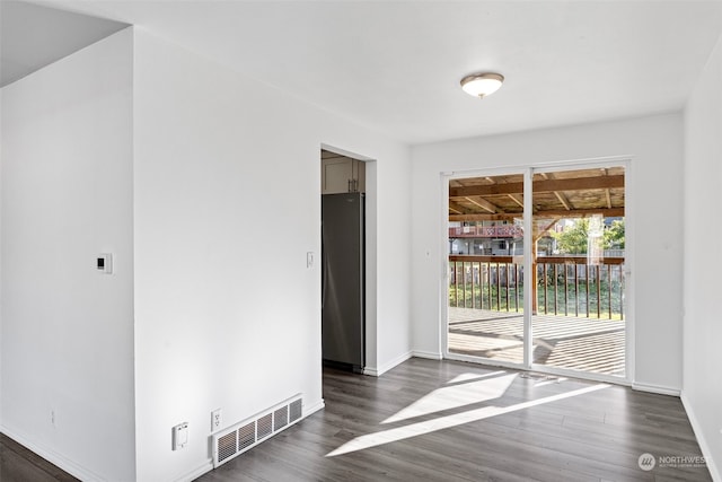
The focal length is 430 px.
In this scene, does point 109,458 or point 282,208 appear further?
point 282,208

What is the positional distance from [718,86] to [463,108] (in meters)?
1.70

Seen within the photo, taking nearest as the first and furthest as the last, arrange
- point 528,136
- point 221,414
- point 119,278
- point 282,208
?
point 119,278 < point 221,414 < point 282,208 < point 528,136

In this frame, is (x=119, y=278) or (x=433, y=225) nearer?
(x=119, y=278)

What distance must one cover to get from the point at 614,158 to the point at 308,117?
294 centimetres

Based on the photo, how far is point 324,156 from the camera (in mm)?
4863

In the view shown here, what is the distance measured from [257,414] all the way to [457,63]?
105 inches

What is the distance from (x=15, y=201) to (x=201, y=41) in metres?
1.82

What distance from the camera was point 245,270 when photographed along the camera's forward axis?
9.42 feet

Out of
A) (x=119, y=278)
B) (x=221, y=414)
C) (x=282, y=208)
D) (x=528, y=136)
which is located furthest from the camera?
(x=528, y=136)

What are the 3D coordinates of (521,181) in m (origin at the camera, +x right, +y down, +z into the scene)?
(1.74, -0.65, 4.61)

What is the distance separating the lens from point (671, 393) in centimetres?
376

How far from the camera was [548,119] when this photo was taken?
155 inches

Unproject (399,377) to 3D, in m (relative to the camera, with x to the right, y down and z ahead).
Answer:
(0.39, 1.39, 4.32)

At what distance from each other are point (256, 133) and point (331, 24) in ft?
3.36

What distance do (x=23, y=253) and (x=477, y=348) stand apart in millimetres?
4295

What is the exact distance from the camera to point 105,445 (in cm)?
234

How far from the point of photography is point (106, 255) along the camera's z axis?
2.33 metres

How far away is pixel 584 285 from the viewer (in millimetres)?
4348

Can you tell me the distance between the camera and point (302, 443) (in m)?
2.94

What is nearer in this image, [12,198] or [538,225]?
[12,198]

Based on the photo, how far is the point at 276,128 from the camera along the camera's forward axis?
3133 mm

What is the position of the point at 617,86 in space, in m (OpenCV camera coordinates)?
(1.87, -1.12, 3.10)
